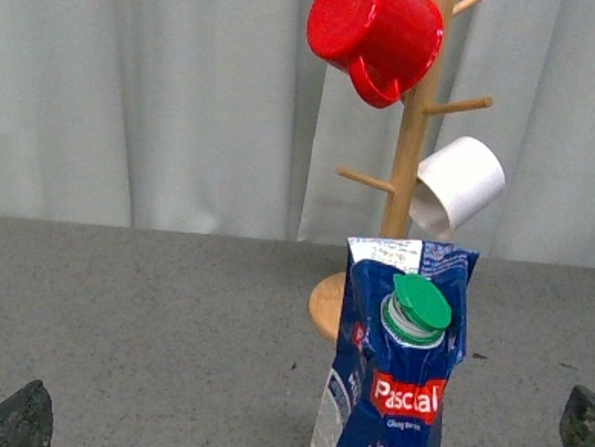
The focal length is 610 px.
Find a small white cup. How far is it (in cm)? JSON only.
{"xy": [458, 179], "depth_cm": 50.9}
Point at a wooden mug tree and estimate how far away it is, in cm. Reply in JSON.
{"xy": [421, 107], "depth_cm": 47.1}
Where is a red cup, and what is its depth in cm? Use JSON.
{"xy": [373, 29], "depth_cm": 39.5}
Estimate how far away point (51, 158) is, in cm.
69.3
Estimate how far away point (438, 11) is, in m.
0.43
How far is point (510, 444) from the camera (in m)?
0.47
